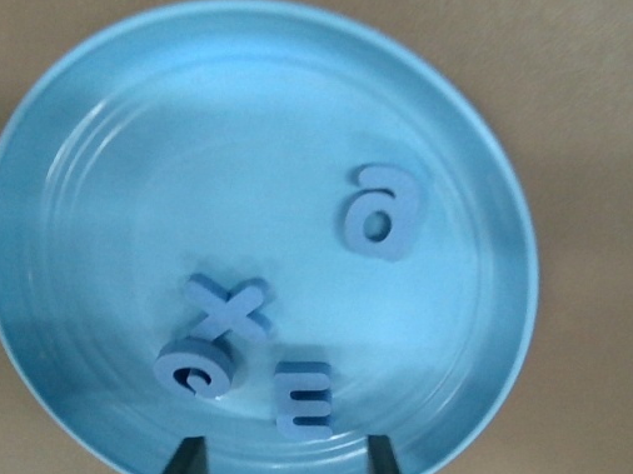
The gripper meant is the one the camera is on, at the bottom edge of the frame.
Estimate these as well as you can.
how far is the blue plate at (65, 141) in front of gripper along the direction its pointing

1.6 cm

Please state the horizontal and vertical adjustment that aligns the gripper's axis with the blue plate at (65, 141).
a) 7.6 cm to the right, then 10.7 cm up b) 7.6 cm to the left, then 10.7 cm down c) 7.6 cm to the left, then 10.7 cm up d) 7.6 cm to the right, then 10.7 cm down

c

